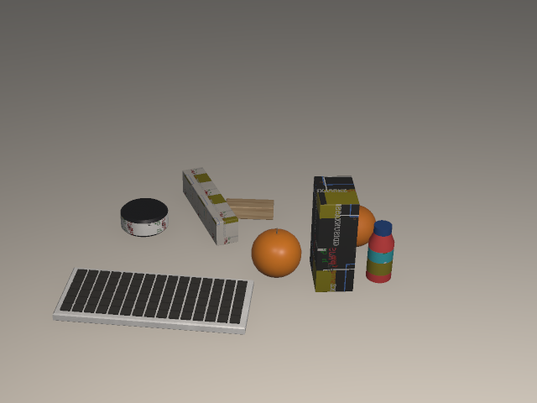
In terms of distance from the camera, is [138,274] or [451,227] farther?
[451,227]

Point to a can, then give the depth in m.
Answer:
(144, 217), 1.767 m

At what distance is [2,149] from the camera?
6.716 feet

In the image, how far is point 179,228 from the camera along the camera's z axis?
5.910ft

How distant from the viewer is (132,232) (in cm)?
177.0

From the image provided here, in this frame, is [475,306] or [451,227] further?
[451,227]

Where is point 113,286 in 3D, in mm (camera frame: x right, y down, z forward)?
(-250, 137, 1616)

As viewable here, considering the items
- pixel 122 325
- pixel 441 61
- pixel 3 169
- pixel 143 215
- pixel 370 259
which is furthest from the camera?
pixel 441 61

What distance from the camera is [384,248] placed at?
163.5cm

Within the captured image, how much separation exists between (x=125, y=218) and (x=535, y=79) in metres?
1.150

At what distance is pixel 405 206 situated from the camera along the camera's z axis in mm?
1887

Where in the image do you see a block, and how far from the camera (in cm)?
(252, 208), 182.1 cm

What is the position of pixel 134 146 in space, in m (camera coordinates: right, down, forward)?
(-0.276, -0.113, 2.069)

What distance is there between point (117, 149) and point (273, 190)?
1.162 feet

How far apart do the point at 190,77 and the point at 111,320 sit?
953 millimetres

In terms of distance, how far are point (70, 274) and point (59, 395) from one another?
280mm

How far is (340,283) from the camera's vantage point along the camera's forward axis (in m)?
1.637

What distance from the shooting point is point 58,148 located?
6.744 feet

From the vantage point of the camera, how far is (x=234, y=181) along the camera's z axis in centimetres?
195.2
